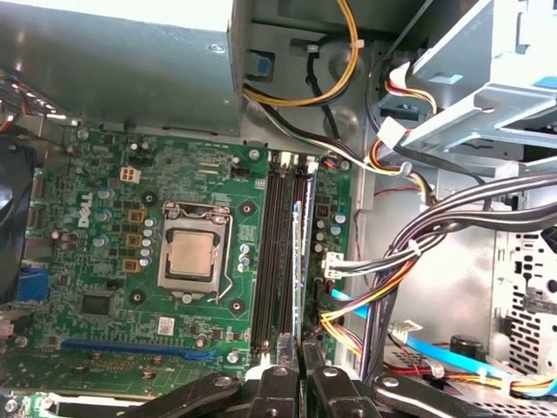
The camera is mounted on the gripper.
Before the grasp: does the processor socket at pixel (196, 230) fit within a 10 cm grip aperture? Yes
What depth does the camera see the processor socket at pixel (196, 230) at? Reply in plain English. Close to 26.3 cm.
